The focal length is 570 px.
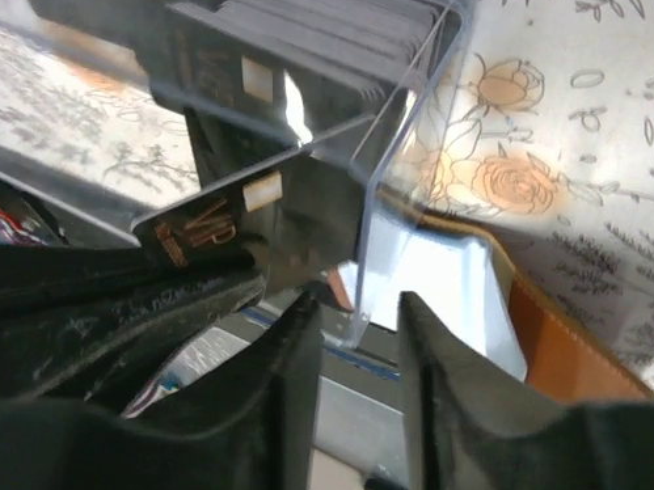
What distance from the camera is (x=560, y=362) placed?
0.592ft

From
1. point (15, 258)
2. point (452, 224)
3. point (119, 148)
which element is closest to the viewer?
point (15, 258)

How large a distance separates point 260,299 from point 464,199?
82 mm

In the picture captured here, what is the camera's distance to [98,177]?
352mm

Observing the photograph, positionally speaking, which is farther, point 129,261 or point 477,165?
point 477,165

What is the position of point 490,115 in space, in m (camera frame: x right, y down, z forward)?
(0.048, -0.038, 0.163)

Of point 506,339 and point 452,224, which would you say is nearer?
point 506,339

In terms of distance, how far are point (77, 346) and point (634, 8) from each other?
137 mm

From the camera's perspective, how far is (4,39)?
272mm

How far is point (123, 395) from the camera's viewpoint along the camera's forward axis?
0.153 meters

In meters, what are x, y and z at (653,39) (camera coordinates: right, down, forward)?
(0.074, -0.046, 0.122)

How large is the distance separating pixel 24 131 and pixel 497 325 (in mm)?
305

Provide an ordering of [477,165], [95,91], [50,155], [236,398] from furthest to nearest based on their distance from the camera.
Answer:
1. [50,155]
2. [95,91]
3. [477,165]
4. [236,398]

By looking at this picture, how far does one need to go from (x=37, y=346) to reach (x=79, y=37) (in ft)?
0.561

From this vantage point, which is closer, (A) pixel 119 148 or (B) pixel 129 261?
(B) pixel 129 261

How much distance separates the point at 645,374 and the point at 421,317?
16.3cm

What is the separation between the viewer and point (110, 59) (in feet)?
0.781

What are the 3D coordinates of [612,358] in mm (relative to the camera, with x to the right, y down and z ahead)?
(87, 34, 167)

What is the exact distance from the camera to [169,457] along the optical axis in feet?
0.153

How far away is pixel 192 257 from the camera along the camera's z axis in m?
0.138

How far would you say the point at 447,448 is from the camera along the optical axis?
7.0 centimetres

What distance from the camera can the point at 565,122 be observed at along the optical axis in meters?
0.152

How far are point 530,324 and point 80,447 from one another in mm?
174
